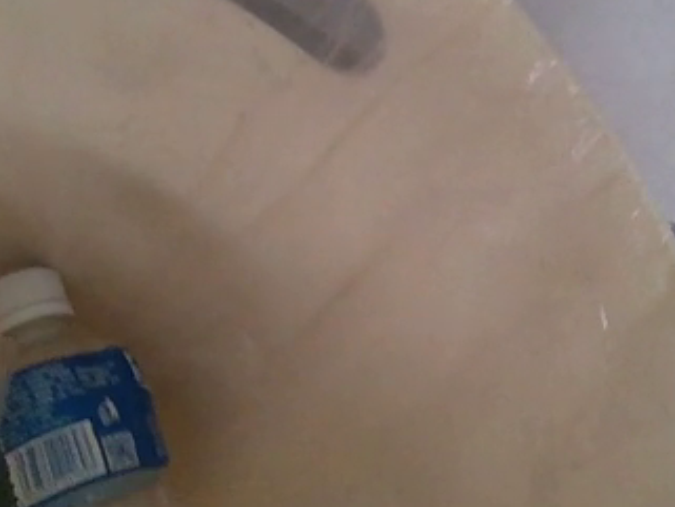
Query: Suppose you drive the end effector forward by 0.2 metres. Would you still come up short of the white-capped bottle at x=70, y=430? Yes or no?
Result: no
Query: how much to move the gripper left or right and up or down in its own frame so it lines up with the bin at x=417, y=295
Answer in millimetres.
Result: 8 millimetres to the right, 61 millimetres down
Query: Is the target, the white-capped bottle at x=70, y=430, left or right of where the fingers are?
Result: left
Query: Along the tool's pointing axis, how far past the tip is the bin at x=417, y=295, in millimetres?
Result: 125 millimetres
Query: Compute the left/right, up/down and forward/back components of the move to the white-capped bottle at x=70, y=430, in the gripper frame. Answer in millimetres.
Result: 105 millimetres to the left, 124 millimetres down, 137 millimetres forward
